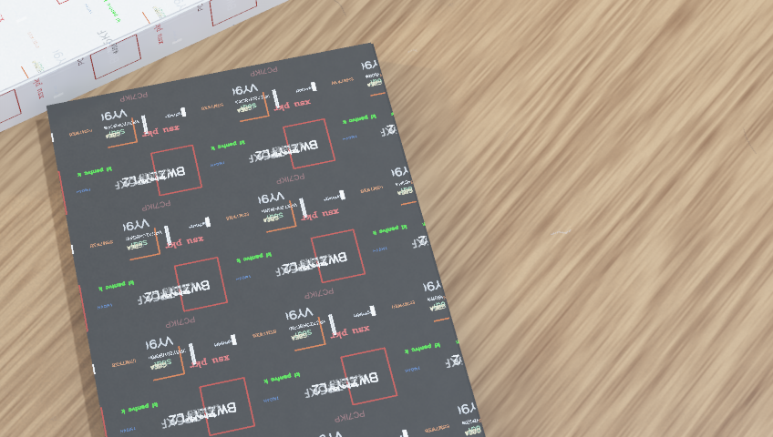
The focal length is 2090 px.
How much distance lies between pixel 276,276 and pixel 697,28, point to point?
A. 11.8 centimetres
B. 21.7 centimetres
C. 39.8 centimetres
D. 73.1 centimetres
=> B.
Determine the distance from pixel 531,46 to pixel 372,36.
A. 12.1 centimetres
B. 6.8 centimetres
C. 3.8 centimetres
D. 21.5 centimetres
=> B.
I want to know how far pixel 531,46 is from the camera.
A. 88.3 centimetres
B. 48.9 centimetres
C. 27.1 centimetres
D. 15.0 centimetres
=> A.
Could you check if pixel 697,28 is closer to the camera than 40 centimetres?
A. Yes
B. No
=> B.
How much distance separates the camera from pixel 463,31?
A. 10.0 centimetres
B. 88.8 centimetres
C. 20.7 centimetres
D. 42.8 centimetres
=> B.
